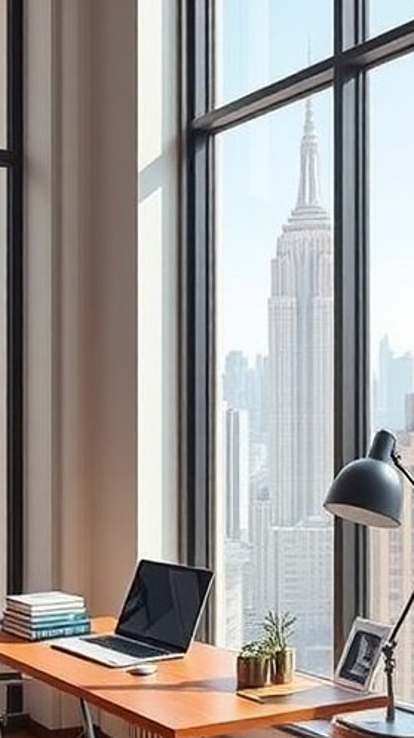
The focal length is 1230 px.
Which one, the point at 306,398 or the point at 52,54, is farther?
the point at 52,54

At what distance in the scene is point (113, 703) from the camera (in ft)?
10.6

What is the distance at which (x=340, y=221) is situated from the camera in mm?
4282

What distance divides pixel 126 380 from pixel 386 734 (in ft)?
7.66

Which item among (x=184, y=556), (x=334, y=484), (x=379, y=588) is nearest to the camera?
(x=334, y=484)

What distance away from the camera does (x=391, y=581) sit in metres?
4.04

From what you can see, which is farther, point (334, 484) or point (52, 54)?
point (52, 54)

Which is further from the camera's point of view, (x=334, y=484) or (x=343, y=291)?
(x=343, y=291)

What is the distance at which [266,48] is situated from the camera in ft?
15.8

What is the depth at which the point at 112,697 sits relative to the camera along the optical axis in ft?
10.8

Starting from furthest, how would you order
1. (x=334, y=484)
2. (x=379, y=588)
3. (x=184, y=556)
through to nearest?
(x=184, y=556) → (x=379, y=588) → (x=334, y=484)

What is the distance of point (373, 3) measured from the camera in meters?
4.23

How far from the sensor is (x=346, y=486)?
11.1 feet

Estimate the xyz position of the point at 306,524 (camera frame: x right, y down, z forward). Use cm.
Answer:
(36, 57, 451)

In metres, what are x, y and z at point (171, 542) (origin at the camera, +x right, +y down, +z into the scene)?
(-0.15, 0.74, 5.23)

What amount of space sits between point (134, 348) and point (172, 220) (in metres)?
0.58

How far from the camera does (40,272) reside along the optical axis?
18.7 feet

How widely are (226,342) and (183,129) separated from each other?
0.94 metres

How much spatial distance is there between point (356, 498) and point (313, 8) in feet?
6.64

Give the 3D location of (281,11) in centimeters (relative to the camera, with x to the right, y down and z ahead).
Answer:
(27, -134, 473)

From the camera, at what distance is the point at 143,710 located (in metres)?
3.14

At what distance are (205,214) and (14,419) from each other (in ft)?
4.57

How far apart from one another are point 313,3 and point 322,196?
0.70m
